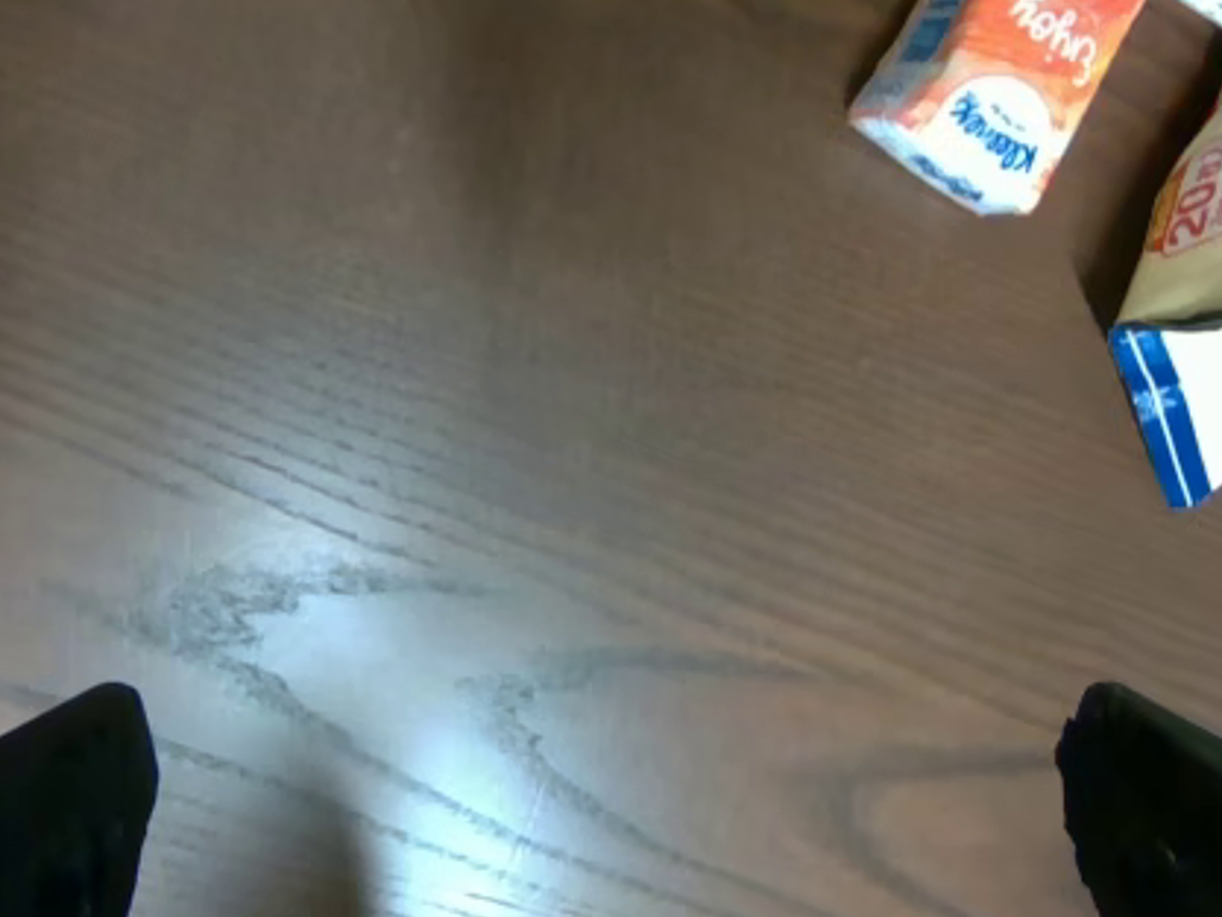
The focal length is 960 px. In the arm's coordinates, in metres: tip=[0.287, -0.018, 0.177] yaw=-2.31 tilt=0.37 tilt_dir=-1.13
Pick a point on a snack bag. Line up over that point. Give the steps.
Snack bag: at (974, 104)
Spot straight below the gripper: (503, 444)
Offset right in the image ~ 0.121 m
Offset up in the image ~ 0.094 m
Image right, in the arm's axes = (cos(yaw), sin(yaw)) = (cos(-2.31), sin(-2.31)) = (-0.674, -0.739)
Image up, in the arm's axes = (-sin(yaw), cos(yaw)) = (0.739, -0.674)
Move = offset right * image right + offset up * image up = 0.121 * (-0.674, -0.739) + 0.094 * (0.739, -0.674) = (-0.012, -0.153) m
Target = tip + move = (0.287, -0.018) + (-0.012, -0.153) = (0.275, -0.171) m
Distance to move = sqrt((-0.012)**2 + (-0.153)**2) = 0.153 m
Lined up before the move (within 0.02 m)? 0.153 >= 0.02, so no
